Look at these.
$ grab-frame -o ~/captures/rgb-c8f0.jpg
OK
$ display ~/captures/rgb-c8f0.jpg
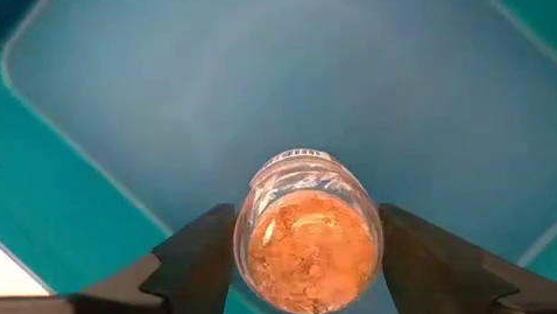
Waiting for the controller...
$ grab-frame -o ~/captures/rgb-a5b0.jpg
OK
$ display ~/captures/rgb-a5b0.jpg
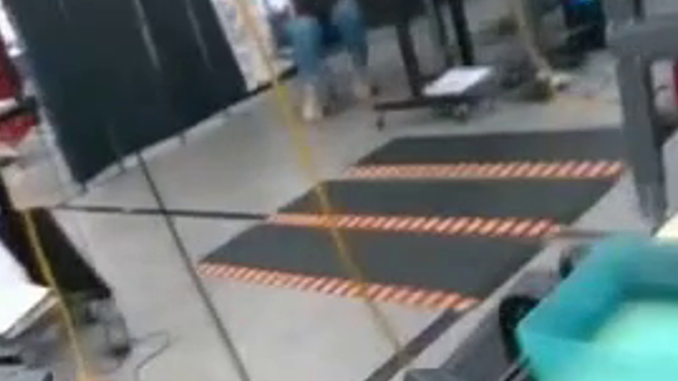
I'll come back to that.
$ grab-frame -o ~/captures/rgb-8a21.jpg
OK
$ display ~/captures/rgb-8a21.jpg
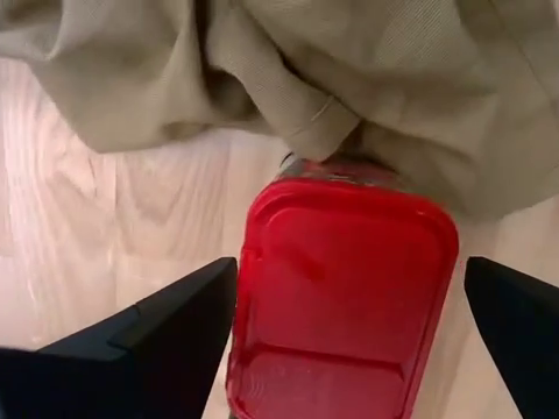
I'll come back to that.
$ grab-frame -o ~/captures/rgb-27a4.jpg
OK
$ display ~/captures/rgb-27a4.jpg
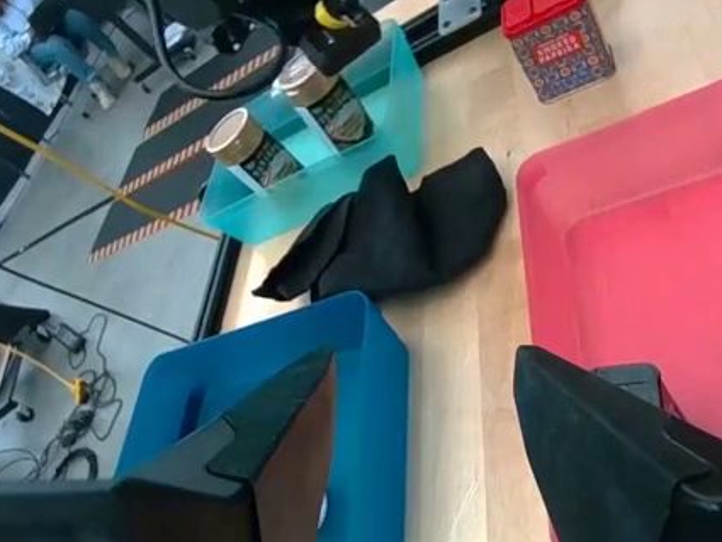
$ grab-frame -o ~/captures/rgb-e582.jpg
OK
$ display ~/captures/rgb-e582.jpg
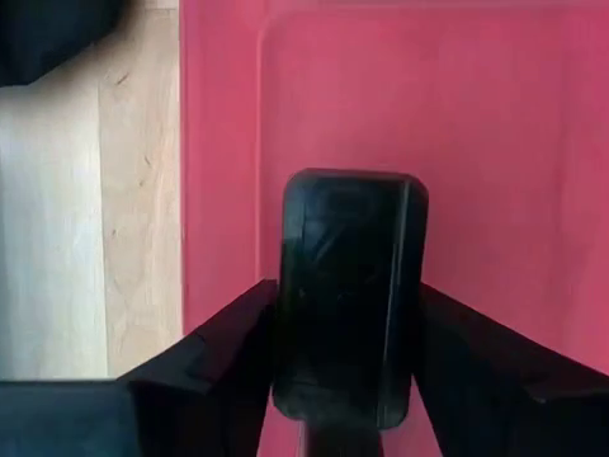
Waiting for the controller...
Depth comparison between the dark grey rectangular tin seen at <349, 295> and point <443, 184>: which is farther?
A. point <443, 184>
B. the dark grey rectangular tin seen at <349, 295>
A
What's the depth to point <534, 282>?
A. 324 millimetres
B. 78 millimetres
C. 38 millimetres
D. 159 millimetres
D
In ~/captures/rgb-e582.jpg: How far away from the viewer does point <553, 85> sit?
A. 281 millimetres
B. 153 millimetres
B
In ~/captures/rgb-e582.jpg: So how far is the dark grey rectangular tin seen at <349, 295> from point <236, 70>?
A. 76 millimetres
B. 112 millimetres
B
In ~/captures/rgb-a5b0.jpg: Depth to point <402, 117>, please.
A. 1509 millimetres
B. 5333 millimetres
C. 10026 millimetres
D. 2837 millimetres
B
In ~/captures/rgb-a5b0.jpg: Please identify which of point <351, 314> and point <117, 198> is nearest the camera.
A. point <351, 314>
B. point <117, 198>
A
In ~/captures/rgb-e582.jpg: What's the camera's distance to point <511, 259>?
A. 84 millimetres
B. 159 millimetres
B
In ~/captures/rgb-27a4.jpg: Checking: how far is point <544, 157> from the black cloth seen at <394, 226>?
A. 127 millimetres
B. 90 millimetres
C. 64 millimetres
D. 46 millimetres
A
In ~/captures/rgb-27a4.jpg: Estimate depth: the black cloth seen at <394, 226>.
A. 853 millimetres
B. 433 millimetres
B
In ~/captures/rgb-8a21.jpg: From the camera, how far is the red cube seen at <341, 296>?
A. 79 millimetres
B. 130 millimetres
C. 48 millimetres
A
